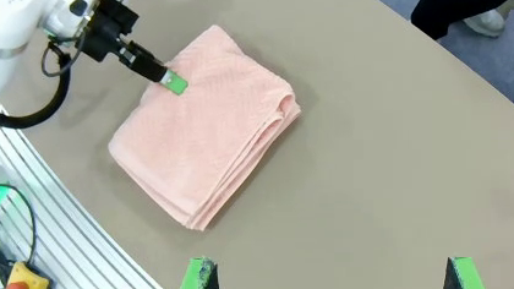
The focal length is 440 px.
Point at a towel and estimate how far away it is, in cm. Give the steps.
Position in the image: (211, 124)
Opposite edges: (147, 194), (256, 61)
Size in the image = sqrt((256 - 147)**2 + (194 - 61)**2) = 172 px
Actual size ~ 25.7 cm
Distance = focal length * actual size / size in the image = 440 * 25.7 / 172 = 65.7 cm
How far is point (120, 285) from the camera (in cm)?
79.9
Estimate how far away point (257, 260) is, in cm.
66.3
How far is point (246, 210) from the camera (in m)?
0.68
